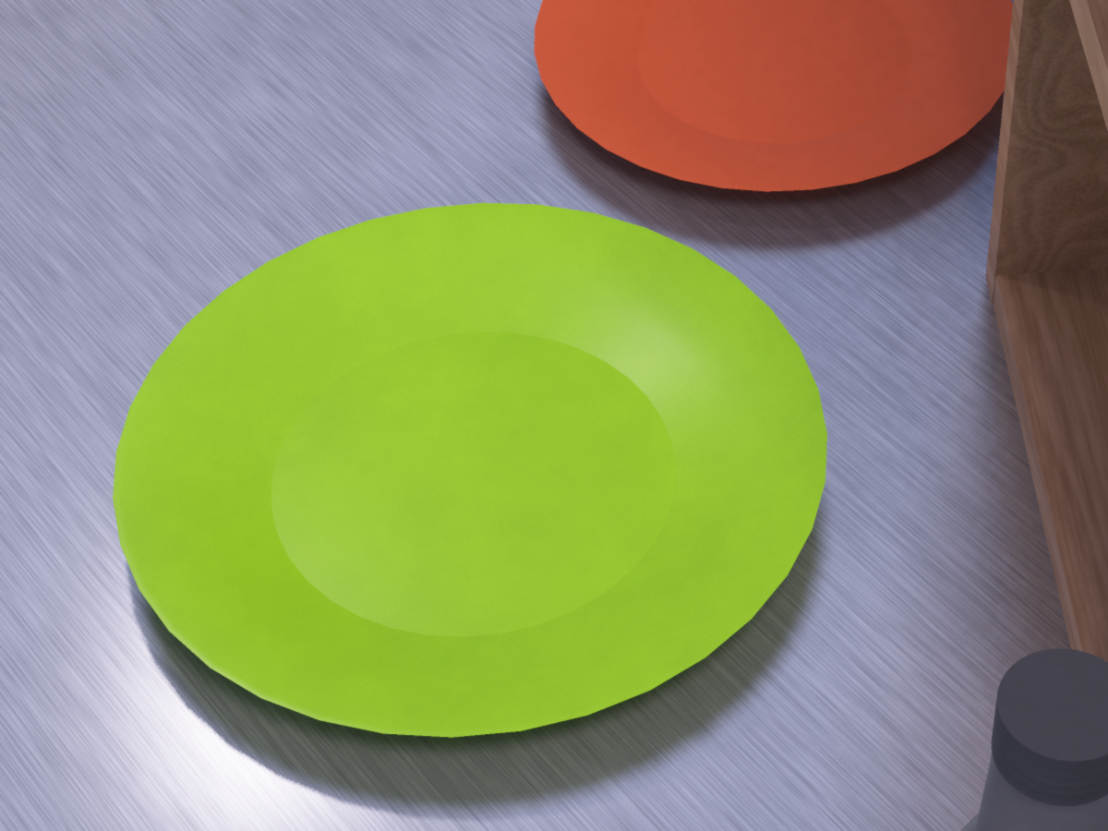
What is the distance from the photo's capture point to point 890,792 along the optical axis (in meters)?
0.784

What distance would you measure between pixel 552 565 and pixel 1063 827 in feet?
1.117

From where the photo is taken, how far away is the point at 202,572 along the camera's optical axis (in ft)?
2.773

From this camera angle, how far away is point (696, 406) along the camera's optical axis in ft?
2.932

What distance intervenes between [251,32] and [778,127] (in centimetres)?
24.4

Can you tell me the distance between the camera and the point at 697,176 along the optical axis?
967 mm

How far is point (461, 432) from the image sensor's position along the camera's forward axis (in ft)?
2.944

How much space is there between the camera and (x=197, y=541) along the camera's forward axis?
2.809 feet

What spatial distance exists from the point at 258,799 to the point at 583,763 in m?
0.107

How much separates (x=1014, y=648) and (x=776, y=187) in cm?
23.0

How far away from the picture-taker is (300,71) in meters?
1.054

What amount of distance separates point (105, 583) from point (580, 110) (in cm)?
28.8

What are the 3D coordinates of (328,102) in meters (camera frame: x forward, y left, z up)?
(1.038, 0.097, 0.134)

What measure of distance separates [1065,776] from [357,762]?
33.8 cm

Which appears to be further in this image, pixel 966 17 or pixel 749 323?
pixel 966 17

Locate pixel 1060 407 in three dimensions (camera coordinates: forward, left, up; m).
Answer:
(0.873, -0.183, 0.003)

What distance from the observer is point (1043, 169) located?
88.3 cm

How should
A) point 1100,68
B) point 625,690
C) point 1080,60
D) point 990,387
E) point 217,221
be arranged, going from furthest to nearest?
point 217,221
point 990,387
point 1080,60
point 625,690
point 1100,68

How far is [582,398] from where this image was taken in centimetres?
90.6

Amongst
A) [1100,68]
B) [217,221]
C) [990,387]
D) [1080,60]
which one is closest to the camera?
[1100,68]

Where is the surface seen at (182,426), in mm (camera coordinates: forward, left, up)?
(892, 137, -4)

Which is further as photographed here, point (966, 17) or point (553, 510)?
point (966, 17)
